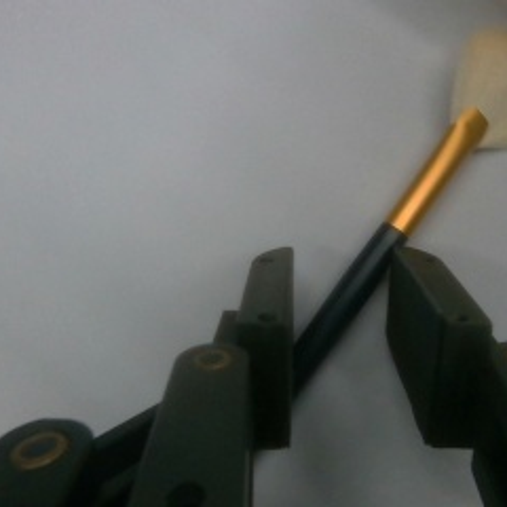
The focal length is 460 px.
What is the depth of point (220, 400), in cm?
6.1
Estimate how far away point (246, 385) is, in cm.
6.4
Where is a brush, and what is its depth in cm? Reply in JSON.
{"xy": [499, 110], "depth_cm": 12.0}
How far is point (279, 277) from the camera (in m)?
0.086
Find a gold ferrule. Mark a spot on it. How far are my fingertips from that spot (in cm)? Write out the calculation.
Where the fingertips would meet: at (335, 280), depth ≈ 11.2 cm
Gold ferrule: at (465, 132), depth ≈ 11.8 cm
Ahead = object depth - fingertip depth = 11.8 - 11.2 = 0.6 cm
Right of the fingertips ≈ 3.4 cm
Down from the fingertips ≈ -3.8 cm
Straight-line distance = √(ahead² + right² + down²) = √(0.6² + 3.4² + (-3.8)²) = 5.1 cm
